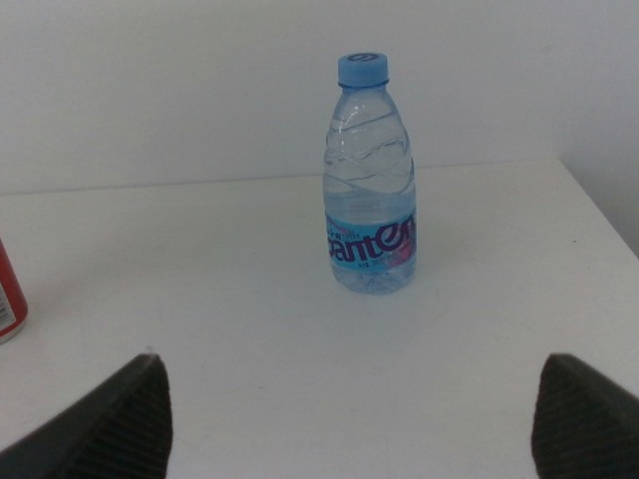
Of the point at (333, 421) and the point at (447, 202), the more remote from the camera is the point at (447, 202).
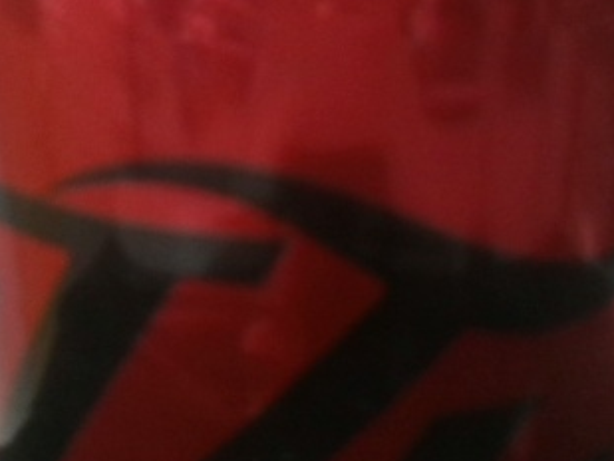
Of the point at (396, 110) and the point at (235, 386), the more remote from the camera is the point at (396, 110).
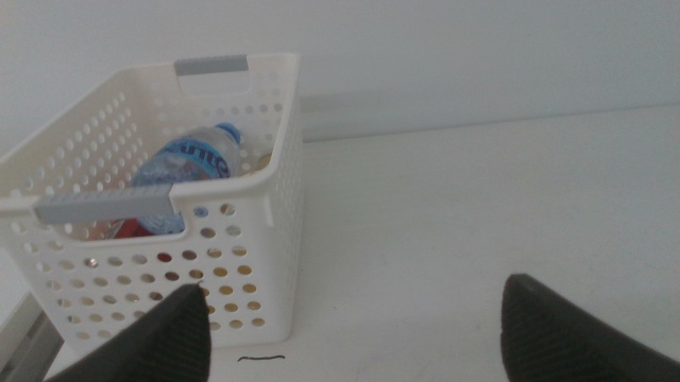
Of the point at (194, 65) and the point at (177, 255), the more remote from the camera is the point at (194, 65).
